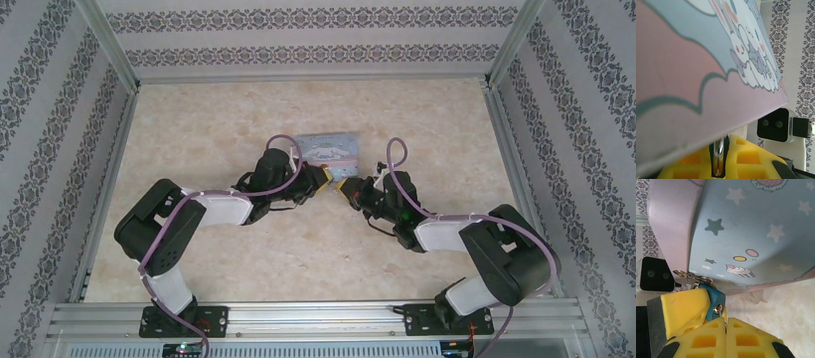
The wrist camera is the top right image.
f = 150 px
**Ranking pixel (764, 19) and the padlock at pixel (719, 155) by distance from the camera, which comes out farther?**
Comparing how far pixel (764, 19) and the padlock at pixel (719, 155) are from the camera, the farther is pixel (764, 19).

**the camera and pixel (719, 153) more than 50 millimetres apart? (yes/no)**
yes

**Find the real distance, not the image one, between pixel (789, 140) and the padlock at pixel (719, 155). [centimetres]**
The actual distance between pixel (789, 140) and the padlock at pixel (719, 155) is close to 13.3 centimetres.

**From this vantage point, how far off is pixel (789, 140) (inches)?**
The camera is separated from pixel (789, 140) by 6.9 inches.

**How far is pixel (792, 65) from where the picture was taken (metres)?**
Pixel (792, 65) appears at a camera distance of 0.612 metres.

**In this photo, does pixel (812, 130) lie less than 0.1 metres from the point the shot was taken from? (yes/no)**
no

